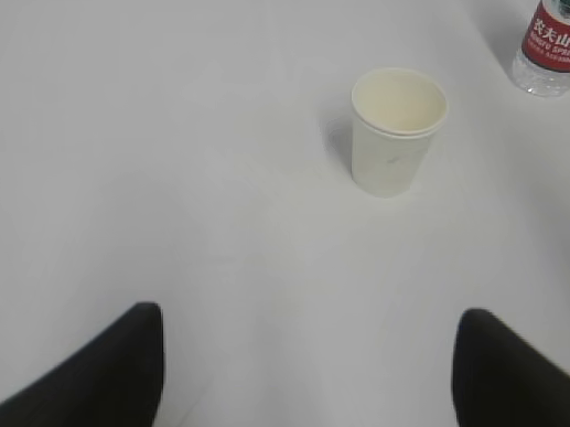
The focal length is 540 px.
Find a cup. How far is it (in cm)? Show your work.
Location: (400, 106)
Endpoints: (399, 68), (399, 193)
Size in the image = 193 - 68 = 125 px
True size ~ 9.8 cm
Distance = focal length * true size / size in the image = 540 * 9.8 / 125 = 42.3 cm
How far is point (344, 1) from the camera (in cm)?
63.1
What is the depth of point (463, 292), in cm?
39.1
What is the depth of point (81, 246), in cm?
40.3
